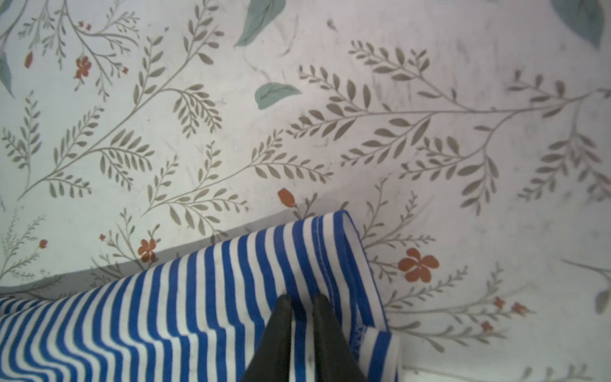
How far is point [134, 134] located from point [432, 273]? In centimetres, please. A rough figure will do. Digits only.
17
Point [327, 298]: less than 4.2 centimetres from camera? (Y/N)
N.
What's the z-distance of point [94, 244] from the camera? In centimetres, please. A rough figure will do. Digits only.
13
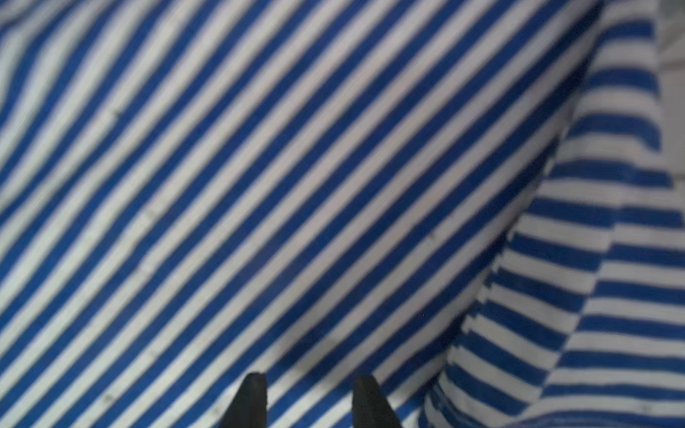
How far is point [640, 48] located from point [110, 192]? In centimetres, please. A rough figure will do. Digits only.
15
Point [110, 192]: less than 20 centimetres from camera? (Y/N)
Y.
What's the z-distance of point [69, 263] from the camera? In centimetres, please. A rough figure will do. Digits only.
10
